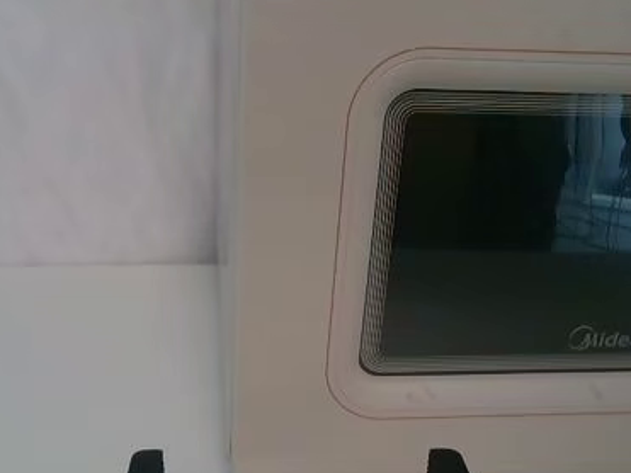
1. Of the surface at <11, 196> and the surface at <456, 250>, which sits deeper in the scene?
surface at <11, 196>
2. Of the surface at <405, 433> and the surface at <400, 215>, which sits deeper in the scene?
surface at <405, 433>
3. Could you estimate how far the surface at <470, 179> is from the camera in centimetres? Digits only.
27.0
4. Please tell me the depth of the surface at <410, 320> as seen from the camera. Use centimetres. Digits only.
29.1
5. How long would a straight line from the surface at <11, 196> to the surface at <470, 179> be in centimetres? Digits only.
39.3
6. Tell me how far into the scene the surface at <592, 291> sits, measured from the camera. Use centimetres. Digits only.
30.1
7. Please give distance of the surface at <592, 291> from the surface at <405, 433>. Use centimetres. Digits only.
10.3
